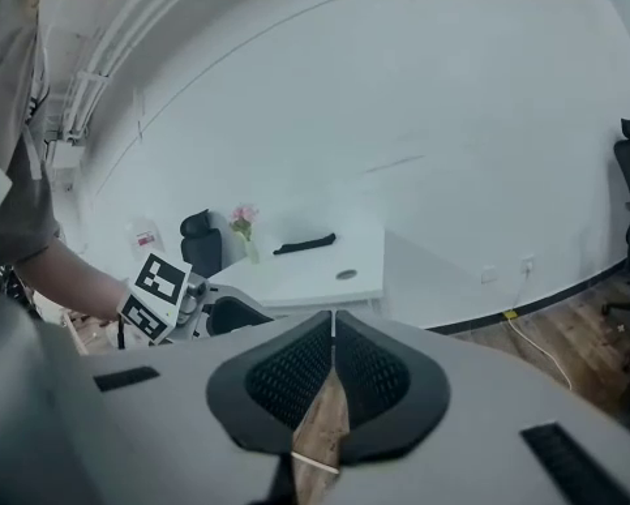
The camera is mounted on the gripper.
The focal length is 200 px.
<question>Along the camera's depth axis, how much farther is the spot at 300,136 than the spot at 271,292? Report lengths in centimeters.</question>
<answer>29.3 cm</answer>
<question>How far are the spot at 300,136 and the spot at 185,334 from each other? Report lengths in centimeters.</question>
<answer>98.5 cm</answer>
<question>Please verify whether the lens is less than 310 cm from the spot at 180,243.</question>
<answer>yes</answer>
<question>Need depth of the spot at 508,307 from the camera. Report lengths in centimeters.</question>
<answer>85.5 cm</answer>
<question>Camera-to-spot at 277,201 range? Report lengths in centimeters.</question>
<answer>108.9 cm</answer>
